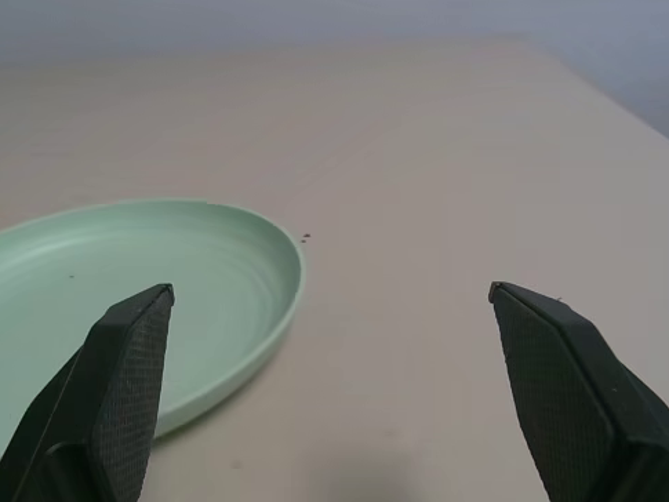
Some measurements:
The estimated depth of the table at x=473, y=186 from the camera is 0.374 m.
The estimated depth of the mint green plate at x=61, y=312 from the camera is 0.257 m.
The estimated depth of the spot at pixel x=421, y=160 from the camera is 0.416 m.
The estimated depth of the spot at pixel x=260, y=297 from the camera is 0.262 m.
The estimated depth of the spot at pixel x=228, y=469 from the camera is 0.181 m.
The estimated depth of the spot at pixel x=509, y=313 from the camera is 0.117 m.
